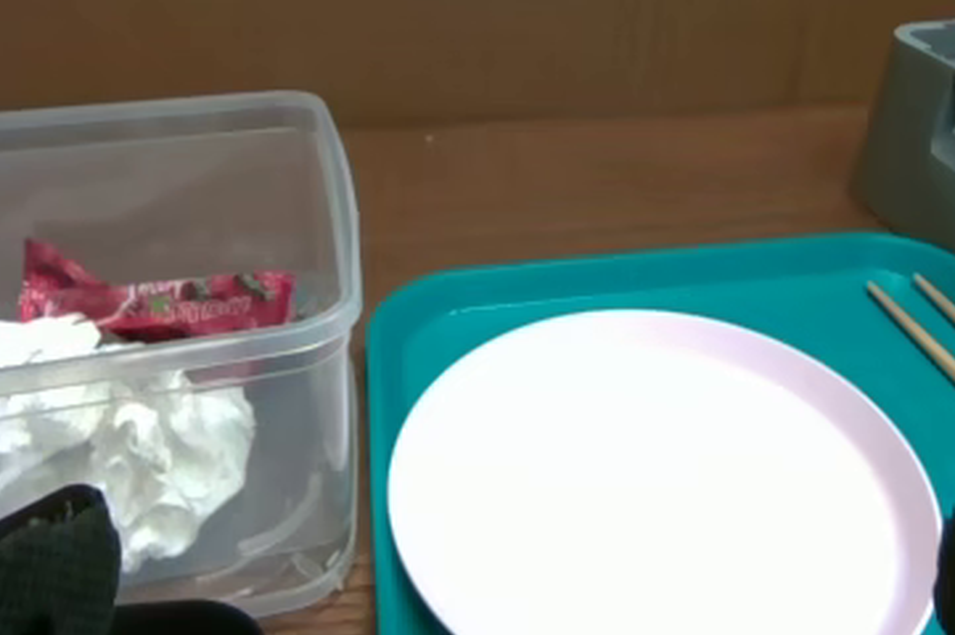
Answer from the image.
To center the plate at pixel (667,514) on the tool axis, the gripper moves 4.8 cm right and 15.1 cm down.
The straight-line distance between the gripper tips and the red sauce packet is 28.8 cm.
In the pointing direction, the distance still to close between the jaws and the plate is 15.7 cm.
